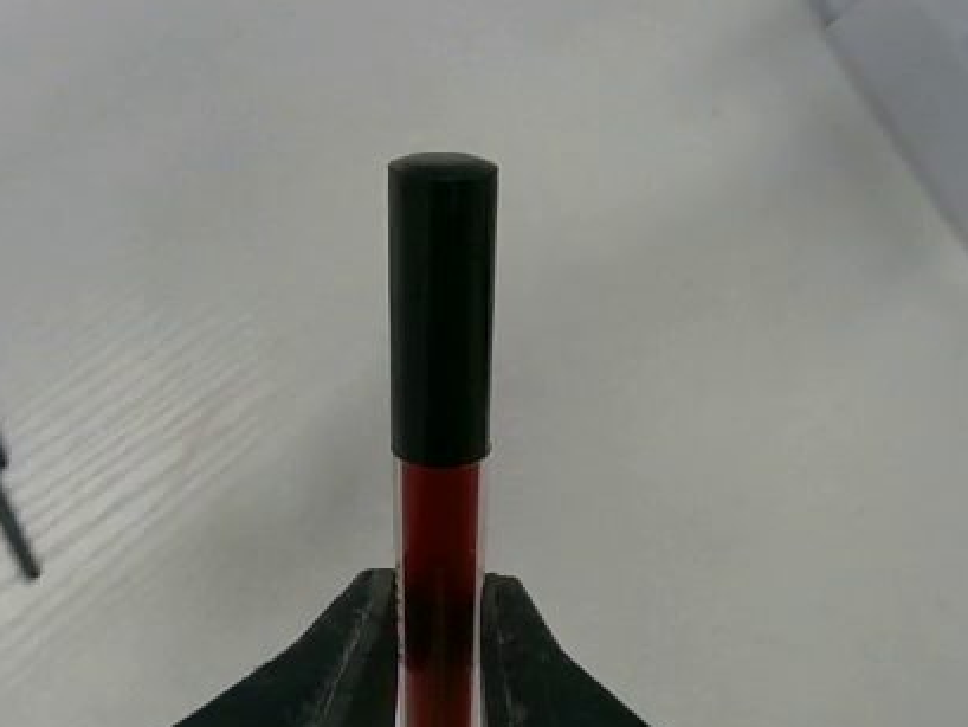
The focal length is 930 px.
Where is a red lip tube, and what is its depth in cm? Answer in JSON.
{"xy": [441, 190], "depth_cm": 10.4}
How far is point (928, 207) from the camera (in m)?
0.349
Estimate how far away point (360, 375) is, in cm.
29.3
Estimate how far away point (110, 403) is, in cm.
27.4
